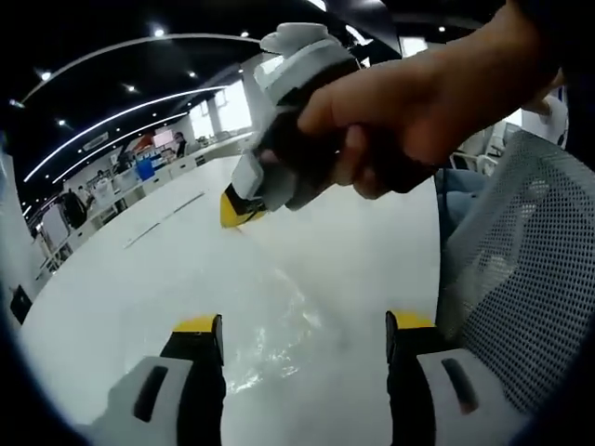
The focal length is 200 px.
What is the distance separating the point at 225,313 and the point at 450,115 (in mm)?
243

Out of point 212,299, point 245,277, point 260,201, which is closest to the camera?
point 260,201

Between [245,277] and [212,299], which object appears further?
[245,277]

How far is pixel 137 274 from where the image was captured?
249mm

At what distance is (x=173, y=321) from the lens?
0.552 ft

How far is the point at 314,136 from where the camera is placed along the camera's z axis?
11.1cm

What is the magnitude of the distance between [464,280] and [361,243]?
0.132 m

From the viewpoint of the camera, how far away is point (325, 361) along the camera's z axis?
0.123 meters

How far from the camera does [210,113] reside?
467.6 cm

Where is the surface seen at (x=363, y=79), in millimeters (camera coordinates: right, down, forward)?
(32, -77, 81)

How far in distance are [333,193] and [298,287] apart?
0.729 feet

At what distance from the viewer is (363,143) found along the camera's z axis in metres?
0.102

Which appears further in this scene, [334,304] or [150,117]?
[150,117]

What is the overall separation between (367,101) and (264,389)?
200 millimetres

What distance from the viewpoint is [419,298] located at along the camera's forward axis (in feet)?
0.491

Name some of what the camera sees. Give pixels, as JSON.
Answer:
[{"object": "clear bag", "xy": [270, 326]}, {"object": "white table", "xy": [122, 279]}]

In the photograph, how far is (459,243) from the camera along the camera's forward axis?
16.6 cm

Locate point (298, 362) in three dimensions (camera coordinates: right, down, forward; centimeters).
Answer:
(-0.3, 10.8, 12.5)
